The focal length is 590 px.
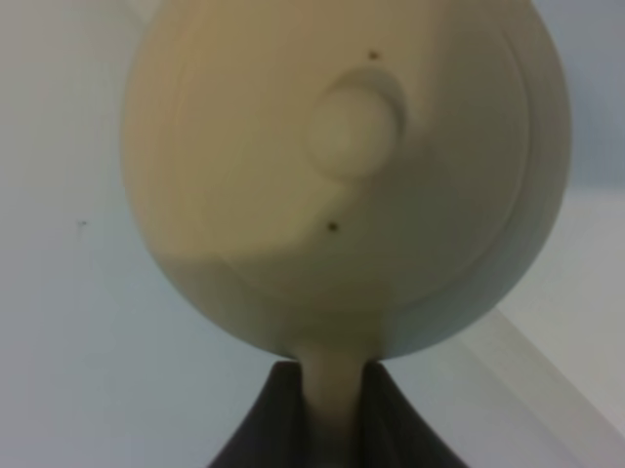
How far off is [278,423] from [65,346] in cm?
22.4

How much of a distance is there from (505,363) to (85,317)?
0.22 meters

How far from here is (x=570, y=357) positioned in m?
0.31

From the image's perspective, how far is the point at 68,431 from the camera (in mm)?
296

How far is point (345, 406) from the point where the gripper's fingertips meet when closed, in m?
0.02

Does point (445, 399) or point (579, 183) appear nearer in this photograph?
point (579, 183)

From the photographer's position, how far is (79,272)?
0.929ft

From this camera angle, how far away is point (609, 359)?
1.007ft

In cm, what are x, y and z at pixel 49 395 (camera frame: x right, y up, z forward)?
(-13.1, -7.7, 29.2)

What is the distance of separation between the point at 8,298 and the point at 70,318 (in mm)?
31

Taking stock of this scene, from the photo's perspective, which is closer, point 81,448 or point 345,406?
point 345,406

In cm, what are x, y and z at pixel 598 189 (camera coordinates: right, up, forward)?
(11.1, 1.9, 23.7)

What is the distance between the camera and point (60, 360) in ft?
0.94

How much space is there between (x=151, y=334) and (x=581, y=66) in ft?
0.71

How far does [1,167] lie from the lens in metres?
0.28

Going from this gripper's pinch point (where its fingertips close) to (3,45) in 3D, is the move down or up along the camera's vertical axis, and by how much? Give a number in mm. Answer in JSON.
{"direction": "up", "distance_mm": 118}

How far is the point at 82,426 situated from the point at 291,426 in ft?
0.78

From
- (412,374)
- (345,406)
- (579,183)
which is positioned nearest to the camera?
(345,406)

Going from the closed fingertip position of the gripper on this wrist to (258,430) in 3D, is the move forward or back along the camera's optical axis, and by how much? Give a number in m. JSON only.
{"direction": "back", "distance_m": 0.031}

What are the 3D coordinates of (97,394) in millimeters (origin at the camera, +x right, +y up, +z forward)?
(-107, -76, 290)

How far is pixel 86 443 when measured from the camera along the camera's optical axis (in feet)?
0.97

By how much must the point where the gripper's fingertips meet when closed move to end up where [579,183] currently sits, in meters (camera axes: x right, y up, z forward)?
(0.101, 0.052, 0.116)

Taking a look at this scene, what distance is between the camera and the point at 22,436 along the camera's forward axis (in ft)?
0.98

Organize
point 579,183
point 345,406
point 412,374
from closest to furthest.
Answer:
1. point 345,406
2. point 579,183
3. point 412,374

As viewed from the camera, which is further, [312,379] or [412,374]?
[412,374]

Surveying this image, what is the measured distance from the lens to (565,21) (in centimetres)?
20.6

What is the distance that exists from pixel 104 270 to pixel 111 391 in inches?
2.34
